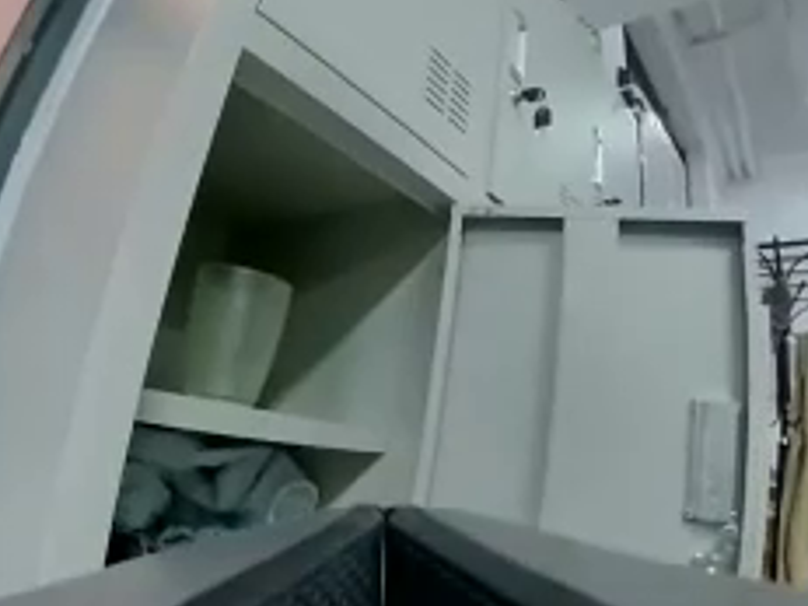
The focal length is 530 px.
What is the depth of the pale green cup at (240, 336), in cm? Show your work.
Actual span ≈ 7.2 cm
Edge pixels: (186, 321), (277, 347)
Span in the image = sqrt((277 - 186)^2 + (347 - 321)^2) = 95 px
Depth = focal length * actual span / span in the image = 530 * 7.2 / 95 = 40.2 cm
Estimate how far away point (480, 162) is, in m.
0.510
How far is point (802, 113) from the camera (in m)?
5.016
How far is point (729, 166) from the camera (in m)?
6.001
